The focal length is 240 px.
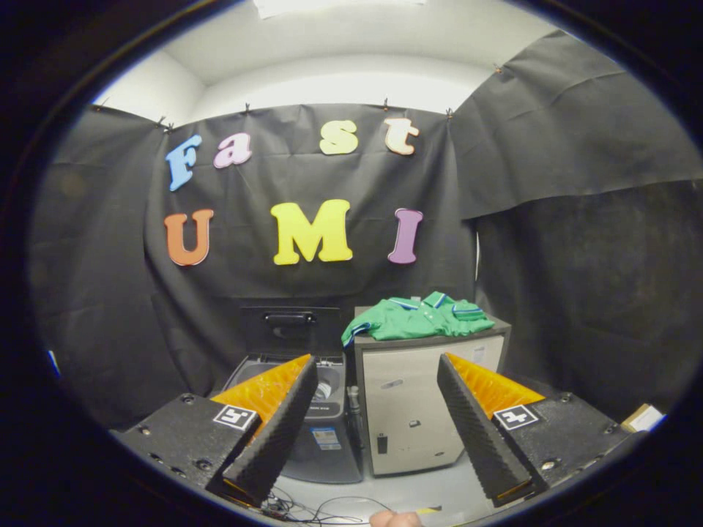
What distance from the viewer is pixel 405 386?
54.7 centimetres

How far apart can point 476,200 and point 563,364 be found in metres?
0.939

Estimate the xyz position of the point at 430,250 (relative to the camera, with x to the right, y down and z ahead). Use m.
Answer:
(0.399, -0.076, 1.157)

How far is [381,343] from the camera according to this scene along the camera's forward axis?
0.526 m

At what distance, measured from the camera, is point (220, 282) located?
1115mm

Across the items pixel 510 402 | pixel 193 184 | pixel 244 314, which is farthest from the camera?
pixel 193 184

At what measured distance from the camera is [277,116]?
1053 mm

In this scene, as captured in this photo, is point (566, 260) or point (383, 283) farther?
point (383, 283)

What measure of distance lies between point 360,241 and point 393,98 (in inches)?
42.74

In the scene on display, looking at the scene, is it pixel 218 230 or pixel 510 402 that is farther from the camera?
pixel 218 230

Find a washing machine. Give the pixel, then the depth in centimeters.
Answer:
(316, 410), 60.9 centimeters

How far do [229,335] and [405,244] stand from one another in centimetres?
111.0

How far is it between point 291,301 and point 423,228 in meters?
0.785

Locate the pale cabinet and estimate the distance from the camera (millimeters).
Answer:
(411, 410), 556 millimeters

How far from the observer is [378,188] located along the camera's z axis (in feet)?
3.666

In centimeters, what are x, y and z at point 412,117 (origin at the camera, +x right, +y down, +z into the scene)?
(33.1, -101.7, 112.2)

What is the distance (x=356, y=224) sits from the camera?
112.9 cm

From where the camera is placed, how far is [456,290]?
114.0 cm

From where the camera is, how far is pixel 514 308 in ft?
2.720
